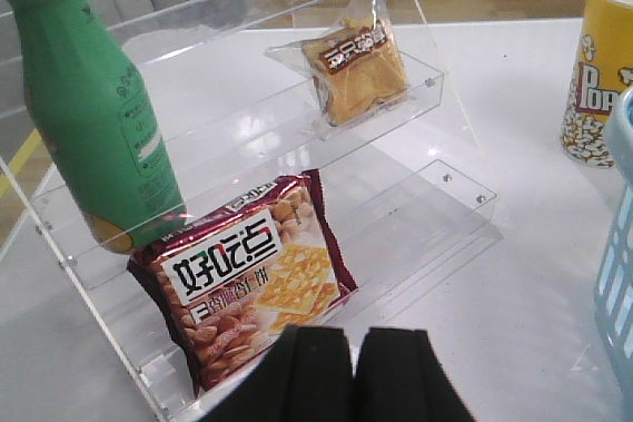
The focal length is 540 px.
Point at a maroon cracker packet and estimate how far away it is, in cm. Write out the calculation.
Position in the image: (250, 273)
Edges: (167, 324), (332, 234)
Size in pixels = √((332 − 167)² + (324 − 234)²) = 188 px
Actual size ≈ 13.6 cm
Depth = focal length × actual size / size in pixels = 540 × 13.6 / 188 = 39.1 cm
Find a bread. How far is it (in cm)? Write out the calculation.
Position in the image: (356, 69)
Edges: (329, 31), (376, 108)
Size in pixels = √((376 − 329)² + (108 − 31)²) = 90 px
Actual size ≈ 7.2 cm
Depth = focal length × actual size / size in pixels = 540 × 7.2 / 90 = 43.2 cm
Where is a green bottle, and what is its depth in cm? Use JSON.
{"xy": [101, 124], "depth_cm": 31.0}
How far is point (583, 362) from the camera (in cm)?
42.6
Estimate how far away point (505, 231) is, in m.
0.53
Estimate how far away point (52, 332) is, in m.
0.46
